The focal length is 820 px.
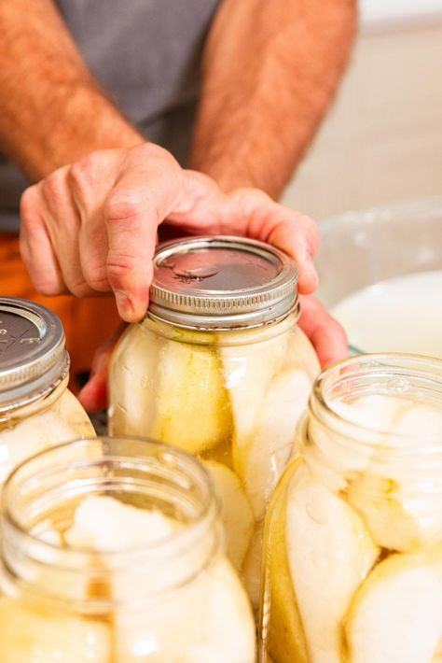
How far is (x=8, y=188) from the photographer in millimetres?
1138

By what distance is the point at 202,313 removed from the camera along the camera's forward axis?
441 millimetres

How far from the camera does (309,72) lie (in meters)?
1.17

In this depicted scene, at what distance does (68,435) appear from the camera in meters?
0.41

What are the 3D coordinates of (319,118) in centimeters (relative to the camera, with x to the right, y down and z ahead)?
(14, -31, 118)

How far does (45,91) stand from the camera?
948 millimetres

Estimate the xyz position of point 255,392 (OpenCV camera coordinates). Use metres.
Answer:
(0.02, 0.03, 0.46)

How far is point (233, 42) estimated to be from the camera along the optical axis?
114cm

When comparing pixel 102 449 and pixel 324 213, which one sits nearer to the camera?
pixel 102 449

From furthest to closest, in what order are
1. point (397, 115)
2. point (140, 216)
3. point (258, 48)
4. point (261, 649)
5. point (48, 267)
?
1. point (397, 115)
2. point (258, 48)
3. point (48, 267)
4. point (140, 216)
5. point (261, 649)

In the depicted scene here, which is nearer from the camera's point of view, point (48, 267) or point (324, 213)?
point (48, 267)

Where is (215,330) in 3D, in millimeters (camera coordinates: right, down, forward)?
(-3, -1, 444)

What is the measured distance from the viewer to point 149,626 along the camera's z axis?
291 millimetres

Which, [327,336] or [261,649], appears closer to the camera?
[261,649]

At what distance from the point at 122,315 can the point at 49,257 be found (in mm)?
185

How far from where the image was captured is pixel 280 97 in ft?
3.63

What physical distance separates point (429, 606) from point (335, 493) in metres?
0.06

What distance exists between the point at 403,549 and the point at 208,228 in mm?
332

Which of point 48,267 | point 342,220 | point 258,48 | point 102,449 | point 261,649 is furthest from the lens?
point 258,48

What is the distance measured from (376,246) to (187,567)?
0.62 meters

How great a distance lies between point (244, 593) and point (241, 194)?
1.18ft

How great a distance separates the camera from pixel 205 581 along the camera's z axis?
309 mm

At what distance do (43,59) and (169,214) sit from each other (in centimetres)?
47
